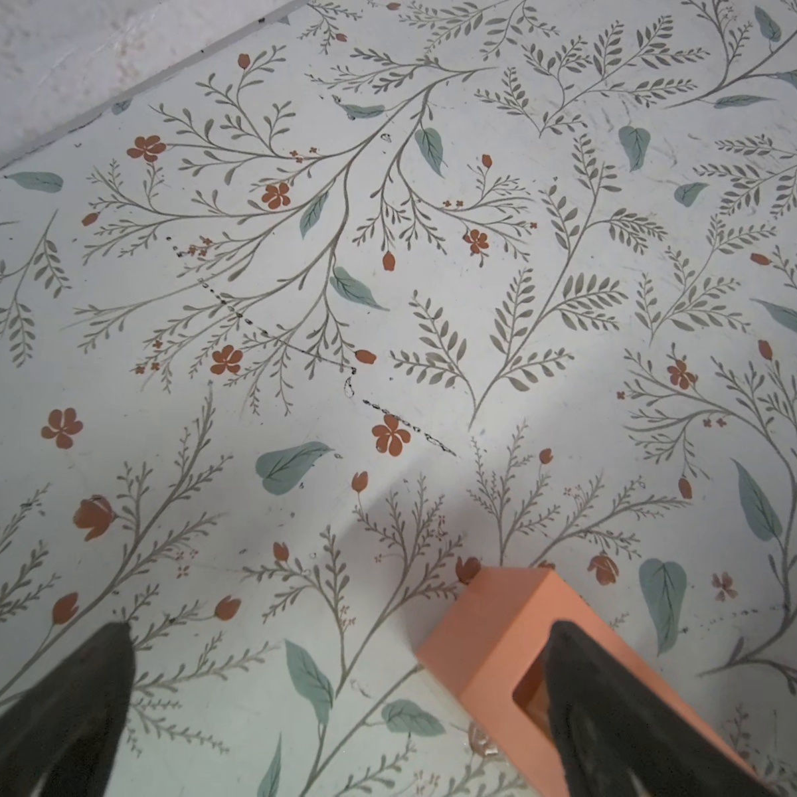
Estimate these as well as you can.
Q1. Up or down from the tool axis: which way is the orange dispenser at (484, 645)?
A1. down

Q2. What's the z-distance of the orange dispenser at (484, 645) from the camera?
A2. 0.124 m

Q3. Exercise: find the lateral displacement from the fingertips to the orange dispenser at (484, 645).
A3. right by 0.037 m

